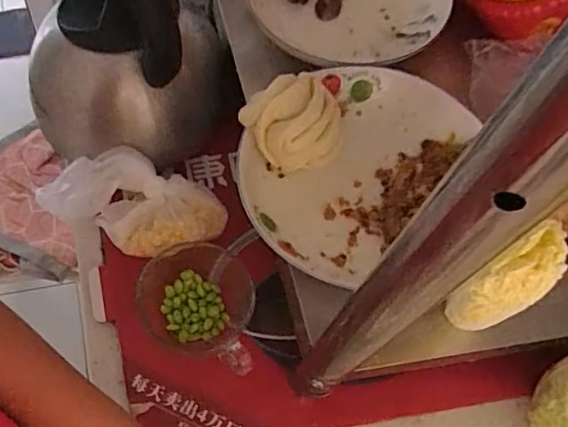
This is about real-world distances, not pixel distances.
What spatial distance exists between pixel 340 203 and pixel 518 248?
0.531 feet

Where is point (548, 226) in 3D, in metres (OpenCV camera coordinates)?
(0.158, 0.013, 0.372)

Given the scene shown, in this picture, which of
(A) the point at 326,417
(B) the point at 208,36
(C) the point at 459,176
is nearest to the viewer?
(C) the point at 459,176

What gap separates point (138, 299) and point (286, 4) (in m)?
0.331

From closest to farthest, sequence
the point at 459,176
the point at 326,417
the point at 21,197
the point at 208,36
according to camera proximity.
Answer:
1. the point at 459,176
2. the point at 326,417
3. the point at 208,36
4. the point at 21,197

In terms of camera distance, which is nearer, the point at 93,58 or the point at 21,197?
the point at 93,58

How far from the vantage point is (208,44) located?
0.568 m

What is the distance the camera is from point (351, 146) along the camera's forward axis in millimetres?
528

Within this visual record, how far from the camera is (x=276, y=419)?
49.1cm

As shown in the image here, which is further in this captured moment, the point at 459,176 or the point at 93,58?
the point at 93,58

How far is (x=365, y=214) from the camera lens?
1.631ft

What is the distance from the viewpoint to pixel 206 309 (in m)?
0.517

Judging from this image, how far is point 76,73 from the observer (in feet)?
1.683

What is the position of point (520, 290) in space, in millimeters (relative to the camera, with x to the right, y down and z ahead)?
(147, 53, 376)

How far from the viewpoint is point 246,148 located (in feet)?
1.587

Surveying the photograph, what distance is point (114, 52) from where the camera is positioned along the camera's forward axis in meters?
0.498

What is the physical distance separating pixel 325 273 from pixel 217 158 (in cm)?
23.0

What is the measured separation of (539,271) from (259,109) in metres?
0.242

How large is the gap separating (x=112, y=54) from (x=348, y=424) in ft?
1.331

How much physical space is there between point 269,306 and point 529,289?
24.4cm

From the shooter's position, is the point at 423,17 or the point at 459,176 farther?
the point at 423,17

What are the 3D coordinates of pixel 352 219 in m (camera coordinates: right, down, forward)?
(0.055, 0.009, 0.494)

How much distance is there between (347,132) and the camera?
0.534 m
